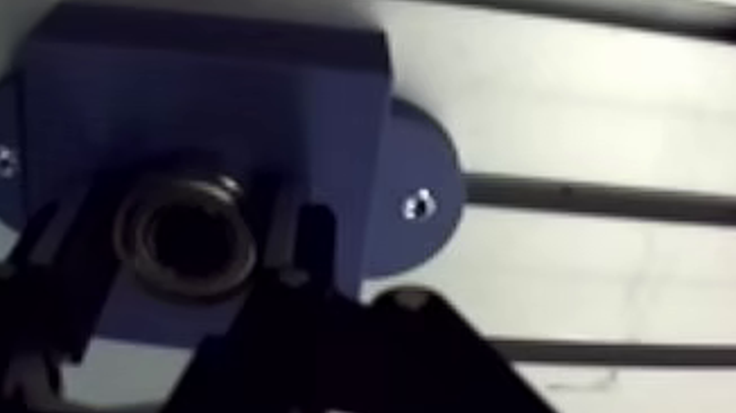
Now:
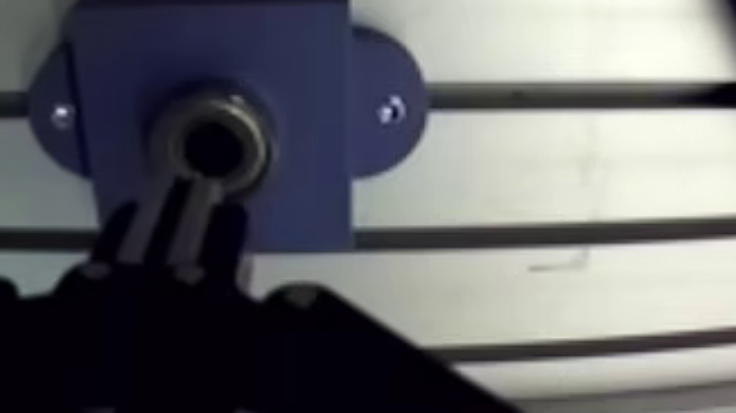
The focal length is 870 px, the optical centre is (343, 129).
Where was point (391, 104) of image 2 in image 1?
[419, 198]
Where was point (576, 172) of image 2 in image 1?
[621, 290]
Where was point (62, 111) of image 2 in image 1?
[5, 155]
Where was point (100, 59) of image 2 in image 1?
[59, 106]
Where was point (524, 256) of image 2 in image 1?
[543, 374]
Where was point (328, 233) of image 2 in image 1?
hidden
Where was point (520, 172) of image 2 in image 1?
[557, 284]
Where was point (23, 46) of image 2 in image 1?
out of view
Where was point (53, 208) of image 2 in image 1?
out of view
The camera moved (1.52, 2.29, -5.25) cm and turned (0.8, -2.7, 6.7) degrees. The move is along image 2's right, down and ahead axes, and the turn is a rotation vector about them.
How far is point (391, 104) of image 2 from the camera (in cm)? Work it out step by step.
Same point in image 1: (419, 198)
Lens distortion: small
With the camera's turn undone = (419, 198) rotated by (-0.8, 2.7, -6.7) degrees = (469, 199)
Disparity in y = 199 − 104 = 95 px
Pixels from centre = 199 − 129 = 70 px
Depth = (focal length × move down − pixels from centre × move ahead) / disparity = (870 × 2.29 − 70 × (-5.25)) / 95 = (1992.3 − (-367.5)) / 95 = 2359.8 / 95 = 24.8 cm
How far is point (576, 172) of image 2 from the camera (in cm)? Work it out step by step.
Same point in image 1: (621, 290)
Lens distortion: too large to triangulate
Estimated depth ≈ 27.0 cm
